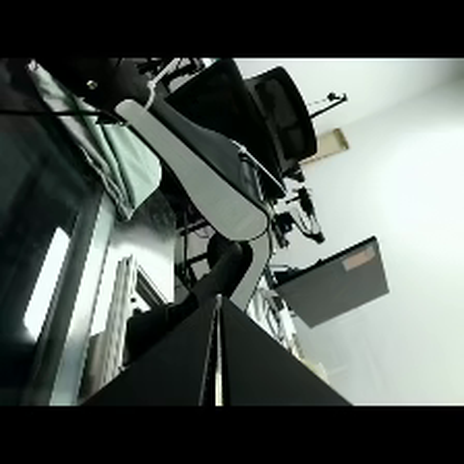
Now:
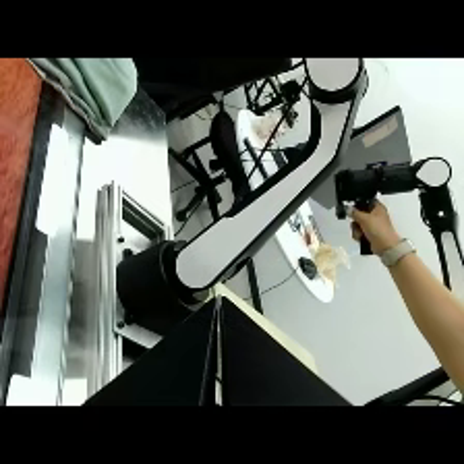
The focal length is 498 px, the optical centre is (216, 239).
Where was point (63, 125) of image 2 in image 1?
[99, 204]
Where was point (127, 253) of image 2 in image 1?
[137, 311]
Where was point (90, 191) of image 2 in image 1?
[112, 259]
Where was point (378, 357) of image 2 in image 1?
out of view
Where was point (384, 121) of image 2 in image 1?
[361, 248]
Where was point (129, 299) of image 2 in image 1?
[135, 346]
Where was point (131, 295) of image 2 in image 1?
[137, 343]
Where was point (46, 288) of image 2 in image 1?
[73, 322]
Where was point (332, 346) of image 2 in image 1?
out of view
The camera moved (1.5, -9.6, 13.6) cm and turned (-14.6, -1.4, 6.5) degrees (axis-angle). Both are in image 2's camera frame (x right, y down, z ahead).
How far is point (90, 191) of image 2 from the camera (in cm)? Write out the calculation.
In image 1: (112, 259)
Lens distortion: small
Without the rotation = (112, 259) rotated by (14.6, 1.4, -6.5) degrees = (118, 142)
Parallax in y = 142 − 191 = -49 px
Pixels from centre = 142 − 239 = -97 px
Depth = (focal length × move down − pixels from centre × move ahead) / parallax = (498 × (-9.6) − (-97) × 13.6) / (-49) = (-4780.8 − (-1319.2)) / (-49) = -3461.6 / (-49) = 70.6 cm
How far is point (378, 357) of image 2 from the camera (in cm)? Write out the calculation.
In image 1: out of view, so can't triangulate
Depth ≈ 272.7 cm
